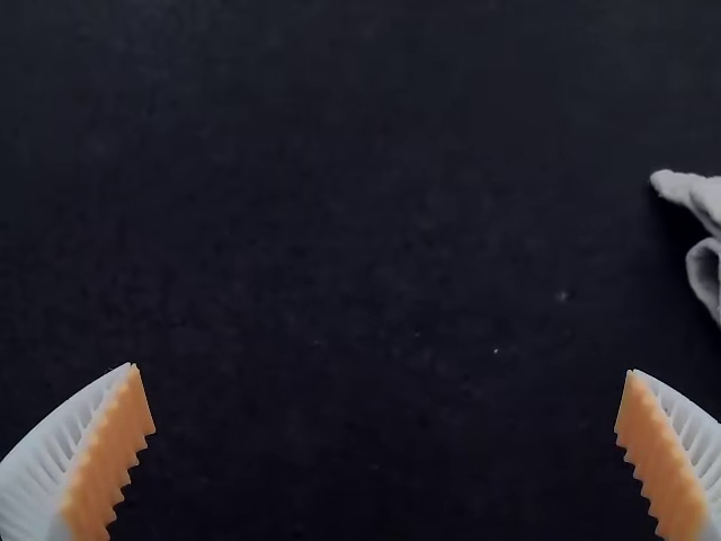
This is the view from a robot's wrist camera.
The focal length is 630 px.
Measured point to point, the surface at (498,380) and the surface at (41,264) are 17.0 cm apart.
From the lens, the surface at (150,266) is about 20.5 cm away.
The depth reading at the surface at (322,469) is 17.5 cm.
